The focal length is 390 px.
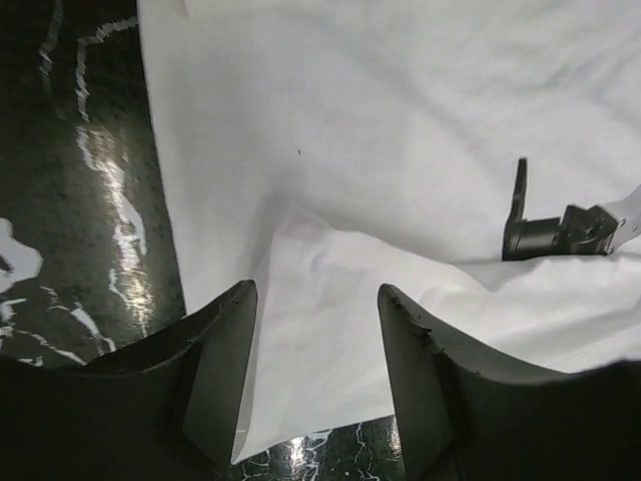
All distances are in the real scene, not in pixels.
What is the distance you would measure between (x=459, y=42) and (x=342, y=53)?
0.207ft

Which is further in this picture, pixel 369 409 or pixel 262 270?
pixel 369 409

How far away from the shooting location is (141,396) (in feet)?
0.19

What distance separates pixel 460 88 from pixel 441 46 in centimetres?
2.4

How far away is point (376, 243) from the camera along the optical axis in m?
0.23

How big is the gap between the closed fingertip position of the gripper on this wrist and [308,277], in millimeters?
72

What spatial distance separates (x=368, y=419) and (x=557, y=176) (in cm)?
20.5

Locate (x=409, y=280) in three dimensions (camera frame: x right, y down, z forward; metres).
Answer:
(0.054, 0.022, 0.242)

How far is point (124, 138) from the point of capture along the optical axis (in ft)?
0.55

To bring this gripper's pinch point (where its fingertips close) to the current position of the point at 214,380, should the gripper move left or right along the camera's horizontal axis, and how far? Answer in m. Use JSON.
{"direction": "left", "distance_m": 0.025}

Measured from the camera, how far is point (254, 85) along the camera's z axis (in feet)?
0.58

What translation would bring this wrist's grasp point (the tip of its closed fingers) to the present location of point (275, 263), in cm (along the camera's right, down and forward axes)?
(-2.3, -0.9, 6.3)

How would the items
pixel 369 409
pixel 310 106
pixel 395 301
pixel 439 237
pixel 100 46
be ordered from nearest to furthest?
pixel 395 301 < pixel 100 46 < pixel 310 106 < pixel 439 237 < pixel 369 409

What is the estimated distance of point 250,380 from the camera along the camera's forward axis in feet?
0.78

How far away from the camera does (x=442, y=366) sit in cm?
7.6

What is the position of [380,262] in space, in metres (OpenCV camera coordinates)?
(0.034, 0.011, 0.231)

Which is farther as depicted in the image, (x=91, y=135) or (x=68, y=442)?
(x=91, y=135)

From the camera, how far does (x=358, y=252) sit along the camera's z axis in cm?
22.4

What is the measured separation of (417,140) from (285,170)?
0.07 metres

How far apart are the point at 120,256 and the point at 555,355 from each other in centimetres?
32.4

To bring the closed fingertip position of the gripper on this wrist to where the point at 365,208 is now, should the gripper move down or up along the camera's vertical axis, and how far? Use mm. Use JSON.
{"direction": "up", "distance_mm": 39}

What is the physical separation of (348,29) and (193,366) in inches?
6.39

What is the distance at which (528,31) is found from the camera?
0.669 ft

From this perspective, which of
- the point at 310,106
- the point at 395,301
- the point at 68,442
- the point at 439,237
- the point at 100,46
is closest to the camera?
the point at 68,442

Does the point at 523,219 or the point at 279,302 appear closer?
the point at 279,302

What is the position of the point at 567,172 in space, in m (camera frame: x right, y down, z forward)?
(0.156, -0.045, 0.246)

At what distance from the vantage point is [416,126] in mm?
206
